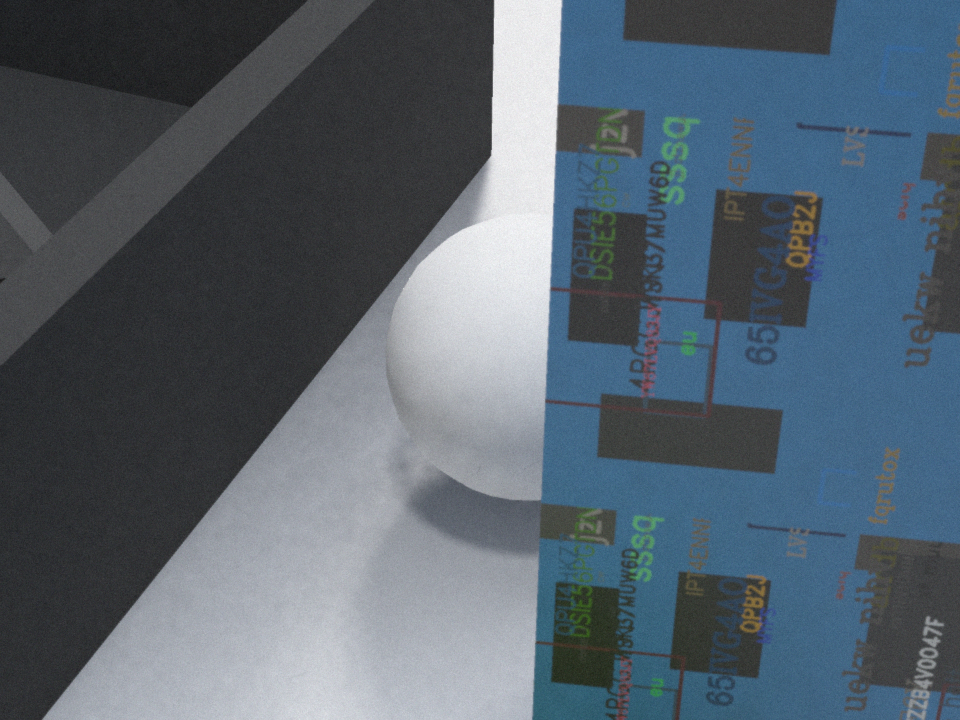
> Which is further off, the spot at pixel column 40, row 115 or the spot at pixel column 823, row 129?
The spot at pixel column 40, row 115.
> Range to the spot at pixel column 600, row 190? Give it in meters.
0.221 m.
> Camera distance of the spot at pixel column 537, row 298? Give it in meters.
0.364 m.
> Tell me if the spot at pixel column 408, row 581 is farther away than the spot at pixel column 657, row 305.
Yes.
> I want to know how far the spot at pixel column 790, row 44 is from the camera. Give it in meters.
0.208 m.
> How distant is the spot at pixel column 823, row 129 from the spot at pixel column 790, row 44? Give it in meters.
0.011 m.
